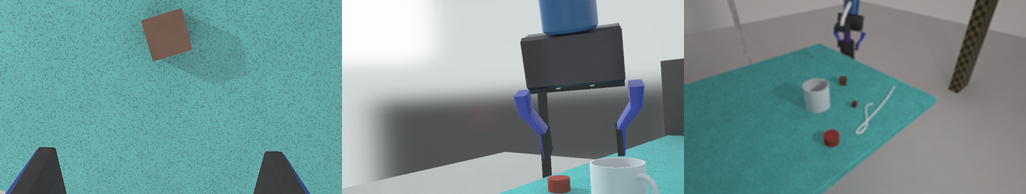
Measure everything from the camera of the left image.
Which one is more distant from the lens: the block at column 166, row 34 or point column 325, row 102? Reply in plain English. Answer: Of the block at column 166, row 34 and point column 325, row 102, the more remote from the camera is point column 325, row 102.
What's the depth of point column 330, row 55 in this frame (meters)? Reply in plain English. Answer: The camera is separated from point column 330, row 55 by 0.239 m.
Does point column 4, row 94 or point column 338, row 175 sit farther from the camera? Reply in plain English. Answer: Between point column 338, row 175 and point column 4, row 94, the one that lies farther from the camera is point column 338, row 175.
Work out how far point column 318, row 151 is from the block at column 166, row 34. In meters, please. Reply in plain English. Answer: Between point column 318, row 151 and the block at column 166, row 34, the distance is 0.184 m.
